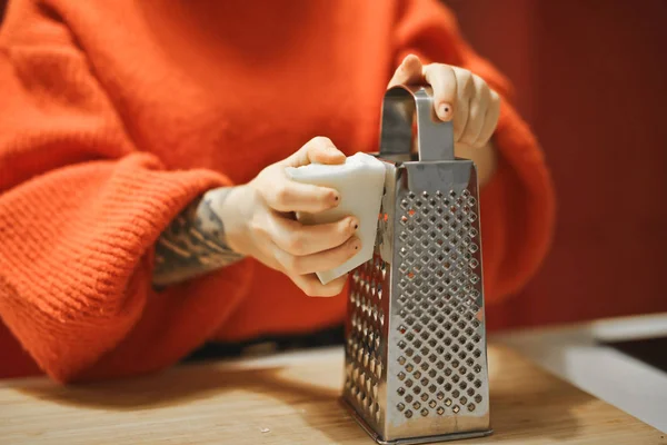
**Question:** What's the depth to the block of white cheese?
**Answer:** I'd estimate 65.7 cm.

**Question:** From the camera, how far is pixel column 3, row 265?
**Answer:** The depth is 75.5 cm.

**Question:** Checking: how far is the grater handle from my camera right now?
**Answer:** I'd say 74.8 cm.

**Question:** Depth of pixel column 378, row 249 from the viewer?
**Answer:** That's 68.6 cm.

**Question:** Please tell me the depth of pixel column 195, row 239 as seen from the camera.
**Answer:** 79.5 cm, roughly.

